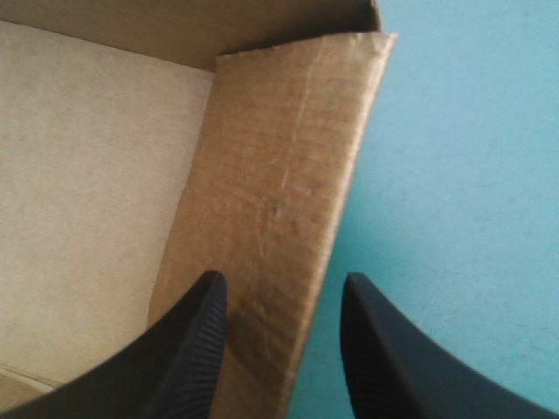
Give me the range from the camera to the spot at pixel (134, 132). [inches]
8.2 in
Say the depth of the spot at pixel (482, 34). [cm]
20.8 cm
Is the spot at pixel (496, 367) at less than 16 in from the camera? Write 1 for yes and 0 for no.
1
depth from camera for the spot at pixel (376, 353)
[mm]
86 mm
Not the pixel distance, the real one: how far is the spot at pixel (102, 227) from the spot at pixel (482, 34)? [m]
0.205 m
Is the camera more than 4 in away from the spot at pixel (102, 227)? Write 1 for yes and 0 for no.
1
